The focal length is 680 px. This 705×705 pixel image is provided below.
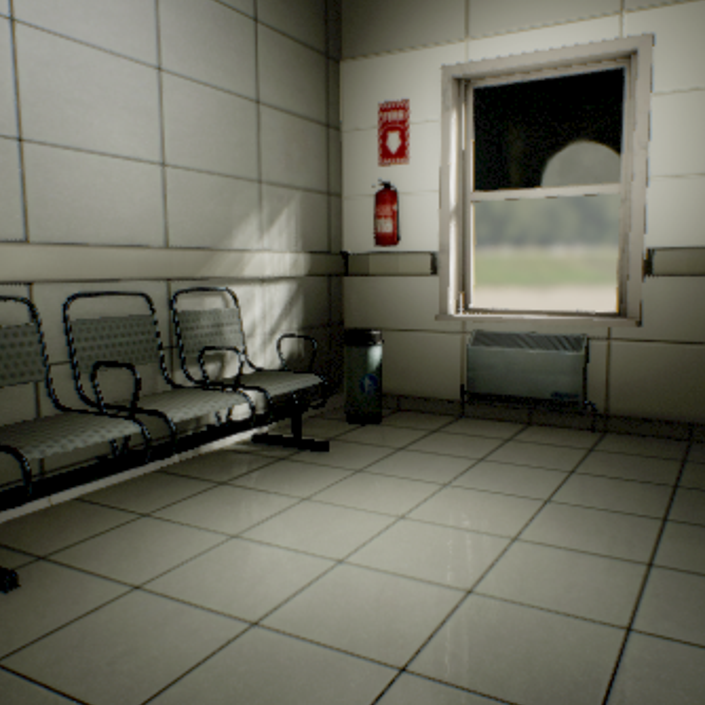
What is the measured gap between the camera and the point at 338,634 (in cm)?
199

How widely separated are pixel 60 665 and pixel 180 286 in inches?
89.9

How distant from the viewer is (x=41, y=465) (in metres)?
3.11

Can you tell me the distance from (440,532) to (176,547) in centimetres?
104

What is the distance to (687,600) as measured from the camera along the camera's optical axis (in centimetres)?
214

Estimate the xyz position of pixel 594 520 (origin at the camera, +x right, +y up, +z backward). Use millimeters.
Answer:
(1034, -715, -2837)

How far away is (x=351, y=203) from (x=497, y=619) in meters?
3.68

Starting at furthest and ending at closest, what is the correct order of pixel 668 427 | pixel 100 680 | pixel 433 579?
pixel 668 427, pixel 433 579, pixel 100 680

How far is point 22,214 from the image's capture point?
9.72 feet

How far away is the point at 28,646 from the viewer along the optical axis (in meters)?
1.96

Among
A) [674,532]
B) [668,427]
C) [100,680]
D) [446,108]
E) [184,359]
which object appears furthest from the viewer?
[446,108]

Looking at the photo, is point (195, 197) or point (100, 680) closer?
point (100, 680)

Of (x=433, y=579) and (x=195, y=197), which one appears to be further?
(x=195, y=197)

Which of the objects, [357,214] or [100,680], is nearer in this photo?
[100,680]

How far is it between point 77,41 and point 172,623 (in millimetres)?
2596

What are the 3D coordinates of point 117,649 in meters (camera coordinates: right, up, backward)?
(-0.66, -0.84, -1.94)

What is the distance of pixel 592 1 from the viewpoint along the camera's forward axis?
13.5 feet

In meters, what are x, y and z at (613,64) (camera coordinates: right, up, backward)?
(1.67, 1.83, -4.25)

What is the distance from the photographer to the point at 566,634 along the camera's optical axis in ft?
6.43

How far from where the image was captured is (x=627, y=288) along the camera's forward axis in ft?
13.7

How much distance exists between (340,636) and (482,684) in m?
0.44

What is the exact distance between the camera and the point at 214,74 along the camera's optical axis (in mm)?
3923

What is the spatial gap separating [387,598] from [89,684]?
0.90 m
